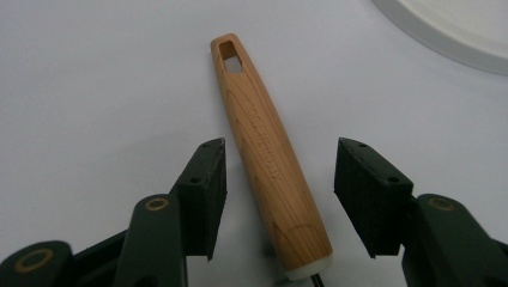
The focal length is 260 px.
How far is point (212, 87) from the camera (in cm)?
14.2
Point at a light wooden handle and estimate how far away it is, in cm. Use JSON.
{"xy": [264, 144], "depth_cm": 11.0}
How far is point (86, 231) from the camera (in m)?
0.12
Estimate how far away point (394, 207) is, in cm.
7.0
